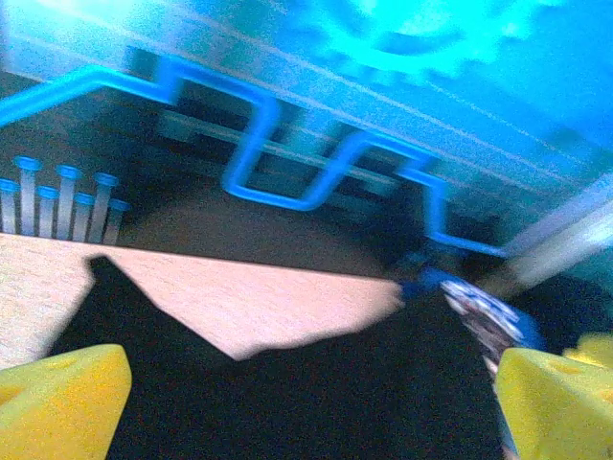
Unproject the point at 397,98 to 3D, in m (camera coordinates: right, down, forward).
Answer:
(0.101, -0.145, 0.410)

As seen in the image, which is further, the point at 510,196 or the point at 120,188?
the point at 510,196

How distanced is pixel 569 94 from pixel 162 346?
585 millimetres

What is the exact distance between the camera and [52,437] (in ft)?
0.223

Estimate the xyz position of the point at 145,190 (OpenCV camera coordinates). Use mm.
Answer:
(-193, -47, 445)

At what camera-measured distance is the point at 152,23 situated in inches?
11.97

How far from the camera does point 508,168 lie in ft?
1.779

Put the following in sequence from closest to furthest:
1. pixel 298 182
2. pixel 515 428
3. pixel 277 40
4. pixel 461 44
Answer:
pixel 515 428 < pixel 277 40 < pixel 461 44 < pixel 298 182

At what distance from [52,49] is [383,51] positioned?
29.3 centimetres

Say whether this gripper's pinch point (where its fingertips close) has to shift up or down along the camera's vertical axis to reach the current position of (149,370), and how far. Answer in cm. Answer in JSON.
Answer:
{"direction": "down", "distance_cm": 13.1}

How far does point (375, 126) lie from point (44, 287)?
43.5cm

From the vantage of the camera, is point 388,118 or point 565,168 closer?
point 388,118

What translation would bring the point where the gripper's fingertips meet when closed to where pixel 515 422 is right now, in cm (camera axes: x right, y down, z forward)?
(4.8, 1.1, -0.7)

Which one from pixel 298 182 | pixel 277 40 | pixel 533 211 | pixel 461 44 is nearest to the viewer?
pixel 277 40

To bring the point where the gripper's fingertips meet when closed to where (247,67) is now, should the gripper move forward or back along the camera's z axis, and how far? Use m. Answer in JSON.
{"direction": "forward", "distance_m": 0.257}

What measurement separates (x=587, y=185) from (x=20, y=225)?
2.728 ft

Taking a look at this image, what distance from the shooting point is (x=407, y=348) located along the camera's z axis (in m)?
0.601

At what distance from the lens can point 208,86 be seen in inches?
14.08

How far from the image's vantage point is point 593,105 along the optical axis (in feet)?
1.546

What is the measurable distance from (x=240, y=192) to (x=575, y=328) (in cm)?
68.1

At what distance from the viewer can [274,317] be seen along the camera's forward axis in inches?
22.52

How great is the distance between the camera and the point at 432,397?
0.554m

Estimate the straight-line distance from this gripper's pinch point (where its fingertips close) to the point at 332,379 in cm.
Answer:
49.2

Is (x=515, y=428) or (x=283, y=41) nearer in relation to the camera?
(x=515, y=428)

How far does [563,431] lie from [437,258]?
685mm

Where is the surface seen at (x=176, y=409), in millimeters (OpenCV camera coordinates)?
(-147, 205, 420)

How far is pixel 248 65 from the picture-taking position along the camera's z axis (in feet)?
1.145
